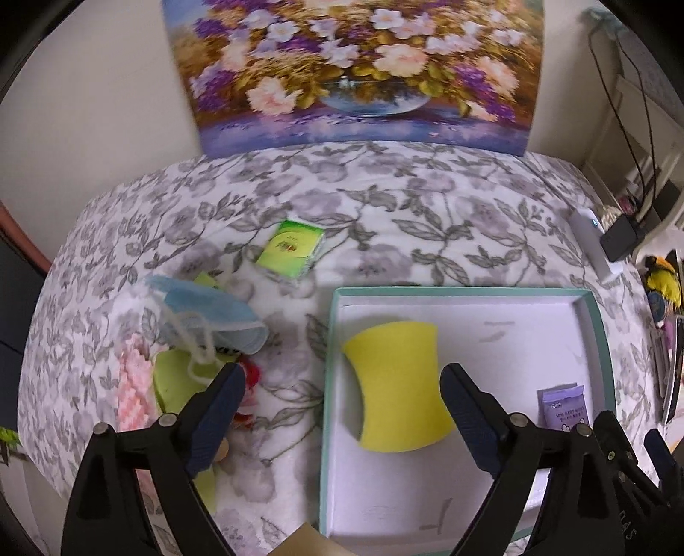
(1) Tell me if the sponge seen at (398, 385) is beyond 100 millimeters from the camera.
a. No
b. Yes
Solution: b
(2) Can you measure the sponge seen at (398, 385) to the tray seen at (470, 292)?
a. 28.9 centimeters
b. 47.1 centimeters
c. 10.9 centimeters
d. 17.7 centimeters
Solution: c
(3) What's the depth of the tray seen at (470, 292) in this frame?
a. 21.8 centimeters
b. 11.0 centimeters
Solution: a
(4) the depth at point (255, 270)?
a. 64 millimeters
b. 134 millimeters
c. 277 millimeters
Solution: c
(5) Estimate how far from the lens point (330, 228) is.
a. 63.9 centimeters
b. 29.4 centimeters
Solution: b
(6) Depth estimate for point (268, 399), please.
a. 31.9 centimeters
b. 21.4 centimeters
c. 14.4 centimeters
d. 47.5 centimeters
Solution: b
